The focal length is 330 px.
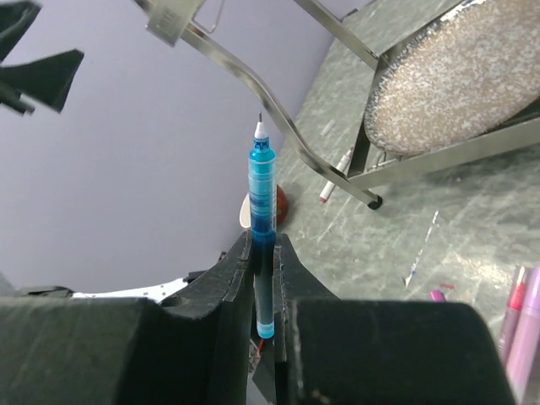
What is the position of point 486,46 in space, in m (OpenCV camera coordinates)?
(0.256, -0.188, 0.400)

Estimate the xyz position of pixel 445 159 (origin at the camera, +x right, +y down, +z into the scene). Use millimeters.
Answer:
(183, -44, 356)

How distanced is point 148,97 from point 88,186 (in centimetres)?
23.2

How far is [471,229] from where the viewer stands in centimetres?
36.0

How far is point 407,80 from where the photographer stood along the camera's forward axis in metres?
0.494

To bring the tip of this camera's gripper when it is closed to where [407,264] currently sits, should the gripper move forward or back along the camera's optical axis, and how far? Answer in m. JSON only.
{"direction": "forward", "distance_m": 0.256}

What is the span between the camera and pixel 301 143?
0.423 meters

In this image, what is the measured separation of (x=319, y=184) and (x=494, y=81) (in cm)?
33.7

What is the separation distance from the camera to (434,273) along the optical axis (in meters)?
0.373

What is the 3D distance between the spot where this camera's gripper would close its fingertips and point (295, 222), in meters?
0.504

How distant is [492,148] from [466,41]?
19.8 centimetres

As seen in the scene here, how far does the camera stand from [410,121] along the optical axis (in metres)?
0.438

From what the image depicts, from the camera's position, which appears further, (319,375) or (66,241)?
(66,241)

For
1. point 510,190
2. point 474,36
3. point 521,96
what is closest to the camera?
point 521,96

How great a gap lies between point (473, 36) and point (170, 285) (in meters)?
0.566

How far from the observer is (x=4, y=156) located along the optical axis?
63.4 centimetres

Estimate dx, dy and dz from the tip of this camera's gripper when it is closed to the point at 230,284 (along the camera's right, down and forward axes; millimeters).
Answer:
(-7, 4, -61)

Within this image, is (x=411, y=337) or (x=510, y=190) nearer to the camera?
(x=411, y=337)

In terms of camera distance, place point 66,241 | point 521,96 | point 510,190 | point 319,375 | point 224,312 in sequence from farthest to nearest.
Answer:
point 66,241, point 510,190, point 521,96, point 224,312, point 319,375

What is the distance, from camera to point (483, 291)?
0.324 metres

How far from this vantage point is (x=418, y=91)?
460 millimetres

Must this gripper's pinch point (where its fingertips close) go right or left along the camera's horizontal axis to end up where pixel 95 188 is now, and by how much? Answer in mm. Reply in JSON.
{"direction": "left", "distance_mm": 385}

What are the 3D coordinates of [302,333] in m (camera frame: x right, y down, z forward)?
(0.003, 0.013, 0.032)

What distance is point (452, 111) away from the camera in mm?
386

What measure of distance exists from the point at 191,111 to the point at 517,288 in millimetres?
703

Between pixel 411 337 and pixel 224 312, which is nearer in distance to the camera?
pixel 411 337

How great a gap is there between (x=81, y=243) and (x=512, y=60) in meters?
0.803
